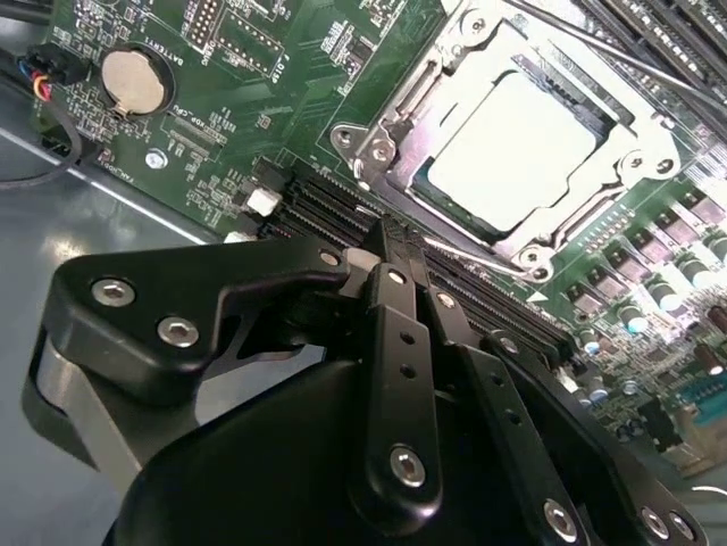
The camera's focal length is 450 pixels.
(1) How far into the scene is the spot at [581, 419], counting from the camera? (in mm) Just the number.
Solution: 97
(2) what is distance of the spot at [392, 255] to the camera
(in mm) Just the number.
Solution: 133
(3) Given the spot at [611, 391] and the spot at [407, 321], return the one closer to the camera.
Solution: spot at [407, 321]
(4) Range to the spot at [190, 305]? (in mm) Just the number.
Solution: 76
(5) Which is farther from the spot the photo was taken from, the spot at [389, 91] or the spot at [528, 438]?
Solution: spot at [389, 91]
